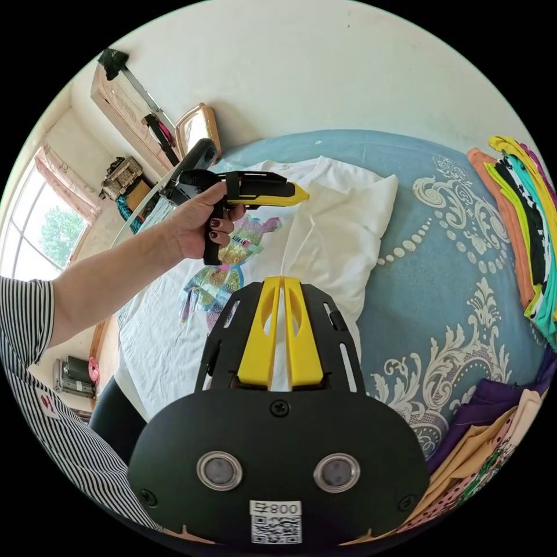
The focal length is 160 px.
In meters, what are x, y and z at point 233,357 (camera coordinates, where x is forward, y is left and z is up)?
(0.065, 0.021, -0.032)

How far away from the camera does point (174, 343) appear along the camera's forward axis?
25.1 centimetres

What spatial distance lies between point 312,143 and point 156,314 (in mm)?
645

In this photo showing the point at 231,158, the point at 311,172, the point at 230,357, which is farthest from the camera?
the point at 231,158

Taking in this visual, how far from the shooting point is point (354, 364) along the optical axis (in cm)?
6.4

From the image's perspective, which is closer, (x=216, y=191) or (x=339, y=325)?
(x=339, y=325)

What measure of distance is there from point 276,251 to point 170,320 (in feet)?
0.83

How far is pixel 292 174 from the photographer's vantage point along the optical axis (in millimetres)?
341

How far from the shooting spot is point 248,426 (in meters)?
0.04

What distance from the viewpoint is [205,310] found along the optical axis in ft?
0.83

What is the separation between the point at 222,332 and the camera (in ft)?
0.25

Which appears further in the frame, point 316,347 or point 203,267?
point 203,267

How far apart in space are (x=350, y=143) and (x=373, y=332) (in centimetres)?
48.5

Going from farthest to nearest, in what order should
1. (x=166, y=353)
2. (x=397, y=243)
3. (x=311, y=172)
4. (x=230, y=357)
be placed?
1. (x=311, y=172)
2. (x=166, y=353)
3. (x=397, y=243)
4. (x=230, y=357)

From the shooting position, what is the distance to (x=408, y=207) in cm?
20.1

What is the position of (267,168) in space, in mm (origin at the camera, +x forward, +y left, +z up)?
(396, 36, 329)

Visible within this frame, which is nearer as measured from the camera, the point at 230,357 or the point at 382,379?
the point at 230,357

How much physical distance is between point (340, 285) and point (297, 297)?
107 millimetres

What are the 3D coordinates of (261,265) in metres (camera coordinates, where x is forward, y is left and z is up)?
(0.253, 0.029, 0.030)

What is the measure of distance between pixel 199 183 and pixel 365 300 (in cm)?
25.0

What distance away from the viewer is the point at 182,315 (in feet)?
0.90

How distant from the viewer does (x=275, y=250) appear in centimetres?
25.6

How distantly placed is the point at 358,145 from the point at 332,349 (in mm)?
508
